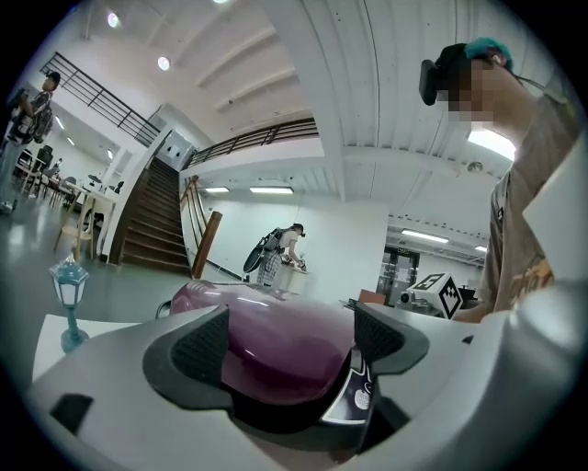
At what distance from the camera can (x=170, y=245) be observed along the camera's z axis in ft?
6.991

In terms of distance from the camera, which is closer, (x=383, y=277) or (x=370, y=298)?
(x=370, y=298)

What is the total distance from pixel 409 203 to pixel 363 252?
1.424 metres

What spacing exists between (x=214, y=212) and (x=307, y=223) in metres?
1.888

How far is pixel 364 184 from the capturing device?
235.3cm

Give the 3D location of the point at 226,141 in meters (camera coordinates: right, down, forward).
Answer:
(-2.063, -2.965, 3.511)

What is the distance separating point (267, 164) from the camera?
2302mm

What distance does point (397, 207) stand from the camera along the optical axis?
2.579 m

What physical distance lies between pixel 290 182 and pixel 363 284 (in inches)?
104.27

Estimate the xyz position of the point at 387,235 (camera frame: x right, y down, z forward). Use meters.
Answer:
(2.675, -0.084, 3.555)

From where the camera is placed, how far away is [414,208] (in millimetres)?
2351

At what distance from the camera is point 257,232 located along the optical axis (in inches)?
135.61

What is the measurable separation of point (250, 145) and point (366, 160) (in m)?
2.584

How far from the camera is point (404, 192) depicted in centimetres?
209.1

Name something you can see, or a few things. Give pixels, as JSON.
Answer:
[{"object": "lid", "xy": [277, 344]}]

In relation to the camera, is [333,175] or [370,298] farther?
[333,175]

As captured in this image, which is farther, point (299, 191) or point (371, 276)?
point (299, 191)

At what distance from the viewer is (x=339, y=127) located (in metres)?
1.380
